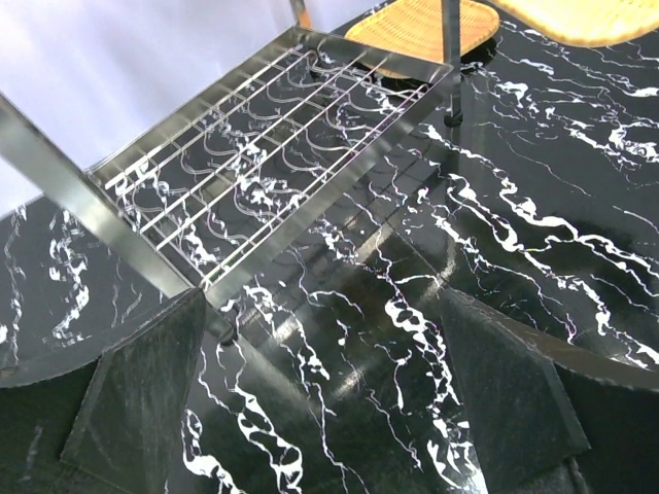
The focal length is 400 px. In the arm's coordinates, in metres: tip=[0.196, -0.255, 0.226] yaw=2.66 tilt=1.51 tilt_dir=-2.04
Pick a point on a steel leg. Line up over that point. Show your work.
Steel leg: pixel (454, 23)
Where the gripper would land: (390, 435)
Error right in the picture ≈ 0.111 m
Error up in the picture ≈ 0.360 m
Picture right, in the arm's axes = (cos(yaw), sin(yaw)) = (cos(2.66), sin(2.66)) = (-0.886, 0.463)
Picture up, in the arm's axes = (-sin(yaw), cos(yaw)) = (-0.463, -0.886)
Move = error right × picture right + error up × picture up = 0.111 × (-0.886, 0.463) + 0.360 × (-0.463, -0.886) = (-0.265, -0.268) m
New position = tip + move = (0.196, -0.255) + (-0.265, -0.268) = (-0.069, -0.523) m
Distance to move = √((-0.265)² + (-0.268)²) = 0.377 m
Already lined up (within 0.02 m)? 0.377 ≥ 0.02, so no
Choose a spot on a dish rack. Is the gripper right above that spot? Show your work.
Dish rack: pixel (198, 205)
Where the gripper would land: (390, 435)
Error right in the picture ≈ -0.231 m
Error up in the picture ≈ 0.292 m
Picture right, in the arm's axes = (cos(yaw), sin(yaw)) = (cos(2.66), sin(2.66)) = (-0.886, 0.463)
Picture up, in the arm's axes = (-sin(yaw), cos(yaw)) = (-0.463, -0.886)
Move = error right × picture right + error up × picture up = -0.231 × (-0.886, 0.463) + 0.292 × (-0.463, -0.886) = (0.069, -0.366) m
New position = tip + move = (0.196, -0.255) + (0.069, -0.366) = (0.265, -0.621) m
Distance to move = √(0.069² + (-0.366)²) = 0.372 m
Lined up (within 0.02 m)? 0.372 ≥ 0.02, so no
